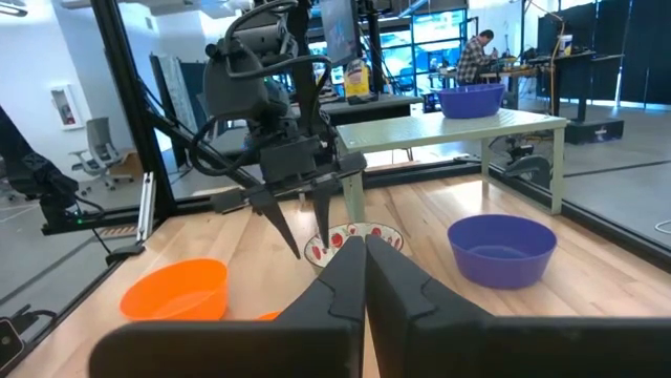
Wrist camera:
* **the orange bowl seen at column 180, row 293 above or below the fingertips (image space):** below
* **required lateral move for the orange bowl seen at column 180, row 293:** left
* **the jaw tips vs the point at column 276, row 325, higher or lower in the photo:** higher
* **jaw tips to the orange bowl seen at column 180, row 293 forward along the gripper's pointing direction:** 273 mm
